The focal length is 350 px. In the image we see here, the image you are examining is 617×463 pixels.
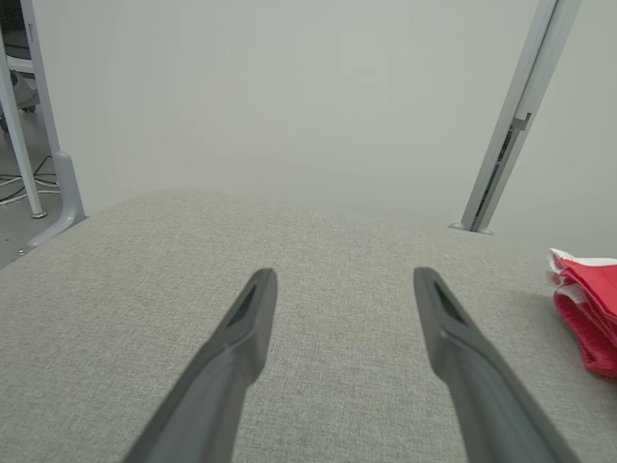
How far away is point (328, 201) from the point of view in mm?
799

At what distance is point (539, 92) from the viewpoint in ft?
2.015

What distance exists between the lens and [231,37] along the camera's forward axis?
67.5 cm

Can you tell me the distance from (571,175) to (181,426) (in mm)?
852

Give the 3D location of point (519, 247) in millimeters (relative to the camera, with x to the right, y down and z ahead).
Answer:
(258, 20, 401)

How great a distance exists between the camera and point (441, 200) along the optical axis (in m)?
0.755

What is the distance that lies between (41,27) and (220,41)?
0.366 meters

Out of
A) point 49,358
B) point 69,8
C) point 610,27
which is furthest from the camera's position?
point 69,8

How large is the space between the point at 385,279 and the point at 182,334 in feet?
0.551

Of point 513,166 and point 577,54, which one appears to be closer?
point 577,54

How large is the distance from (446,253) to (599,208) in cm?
59.1

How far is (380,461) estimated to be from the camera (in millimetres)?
175

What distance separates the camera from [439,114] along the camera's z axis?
0.670m

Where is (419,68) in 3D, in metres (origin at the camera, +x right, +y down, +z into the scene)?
(0.208, -0.309, 0.636)

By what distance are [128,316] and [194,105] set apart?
0.602m

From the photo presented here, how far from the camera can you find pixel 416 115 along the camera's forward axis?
2.227 feet

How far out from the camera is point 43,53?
2.451 feet

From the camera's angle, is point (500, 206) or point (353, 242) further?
point (500, 206)

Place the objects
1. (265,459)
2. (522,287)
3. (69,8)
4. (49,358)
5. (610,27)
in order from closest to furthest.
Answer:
(265,459), (49,358), (522,287), (610,27), (69,8)

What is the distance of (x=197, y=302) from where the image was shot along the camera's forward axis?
270 mm

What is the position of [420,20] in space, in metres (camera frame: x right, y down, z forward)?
(0.199, -0.380, 0.600)

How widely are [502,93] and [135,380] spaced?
723 mm
